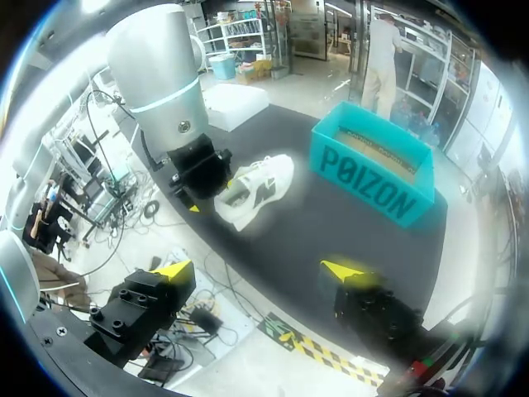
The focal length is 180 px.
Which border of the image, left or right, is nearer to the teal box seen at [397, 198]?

Right.

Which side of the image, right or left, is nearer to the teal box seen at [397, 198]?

Right.

